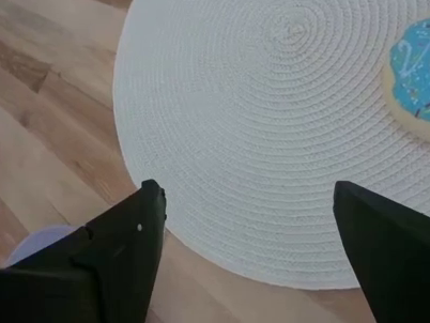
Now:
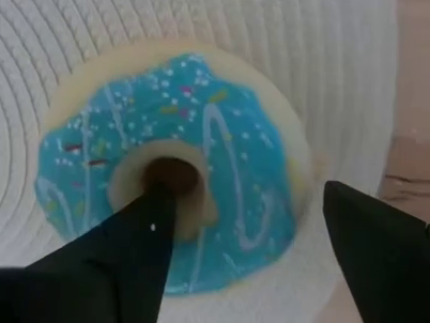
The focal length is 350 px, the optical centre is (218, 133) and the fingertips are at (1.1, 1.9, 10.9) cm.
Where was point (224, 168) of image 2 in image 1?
out of view
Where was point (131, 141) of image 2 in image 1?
out of view
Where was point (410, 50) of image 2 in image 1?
out of view
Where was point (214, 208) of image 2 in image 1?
out of view
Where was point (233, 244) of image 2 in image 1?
out of view
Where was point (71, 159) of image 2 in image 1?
[427, 32]
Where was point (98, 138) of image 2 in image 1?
out of view
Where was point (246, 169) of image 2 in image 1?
out of view
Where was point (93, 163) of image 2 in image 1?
out of view
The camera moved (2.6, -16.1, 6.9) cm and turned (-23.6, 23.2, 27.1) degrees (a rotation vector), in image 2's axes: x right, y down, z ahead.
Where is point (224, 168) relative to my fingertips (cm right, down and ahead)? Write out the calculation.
Match in image 1: out of view, so can't triangulate
Depth by eye ~ 9.0 cm
Right of the camera = (x - centre x) * depth / focal length = (224 - 218) * 9.0 / 350 = 0.2 cm
Down from the camera = (y - centre y) * depth / focal length = (168 - 133) * 9.0 / 350 = 0.9 cm
Offset = (right, down, depth) - fingertips = (0.2, 0.9, 9.0) - (1.1, 1.9, 10.9) = (-0.9, -1.0, -1.9) cm
Would the fingertips close on that exact spot? maybe
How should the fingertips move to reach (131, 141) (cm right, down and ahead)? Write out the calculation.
Match in image 1: out of view, so can't triangulate
Depth by eye ~ 9.0 cm
Right of the camera = (x - centre x) * depth / focal length = (131 - 218) * 9.0 / 350 = -2.2 cm
Down from the camera = (y - centre y) * depth / focal length = (141 - 133) * 9.0 / 350 = 0.2 cm
Offset = (right, down, depth) - fingertips = (-2.2, 0.2, 9.0) - (1.1, 1.9, 10.9) = (-3.3, -1.7, -1.9) cm
Would the fingertips close on that exact spot? no
